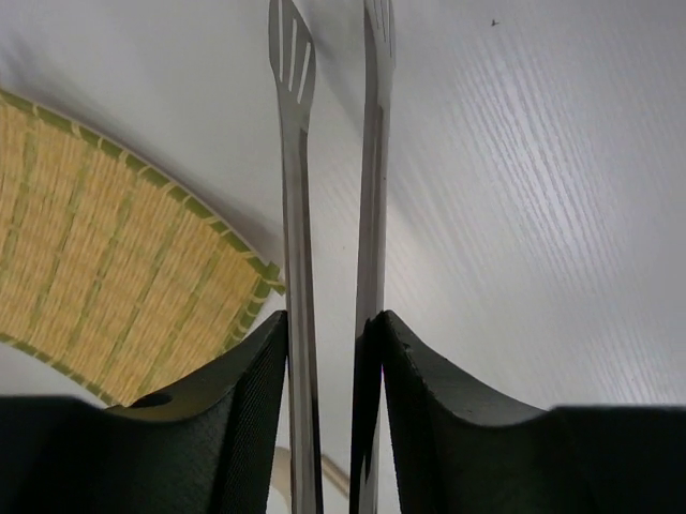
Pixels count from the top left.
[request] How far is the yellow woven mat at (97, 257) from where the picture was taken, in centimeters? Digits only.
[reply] 30.3
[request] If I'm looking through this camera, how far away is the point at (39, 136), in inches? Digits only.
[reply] 10.4
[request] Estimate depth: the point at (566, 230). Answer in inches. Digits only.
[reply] 9.5
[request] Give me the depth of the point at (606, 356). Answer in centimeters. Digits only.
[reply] 26.9
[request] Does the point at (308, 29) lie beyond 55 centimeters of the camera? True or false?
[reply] false
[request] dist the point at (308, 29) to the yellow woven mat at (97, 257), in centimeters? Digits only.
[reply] 21.6
